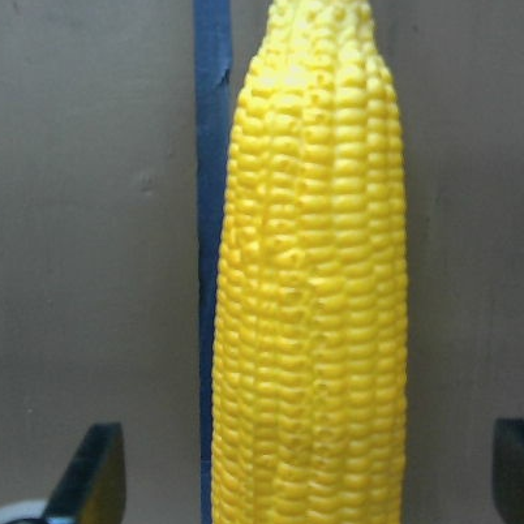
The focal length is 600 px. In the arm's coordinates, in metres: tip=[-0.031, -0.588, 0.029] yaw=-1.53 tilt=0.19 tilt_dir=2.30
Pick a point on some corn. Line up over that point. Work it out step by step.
Corn: pixel (309, 365)
Spot straight below the gripper: (303, 435)
Gap right in the image ~ 0.002 m
Gap up in the image ~ 0.029 m
Image right, in the arm's axes = (cos(yaw), sin(yaw)) = (cos(-1.53), sin(-1.53)) = (0.041, -0.999)
Image up, in the arm's axes = (-sin(yaw), cos(yaw)) = (0.999, 0.041)
Move = gap right * image right + gap up * image up = 0.002 * (0.041, -0.999) + 0.029 * (0.999, 0.041) = (0.029, -0.001) m
Target = tip + move = (-0.031, -0.588) + (0.029, -0.001) = (-0.002, -0.589) m
Distance to move = sqrt(0.029**2 + (-0.001)**2) = 0.029 m
Lined up already (within 0.02 m)? 0.029 >= 0.02, so no
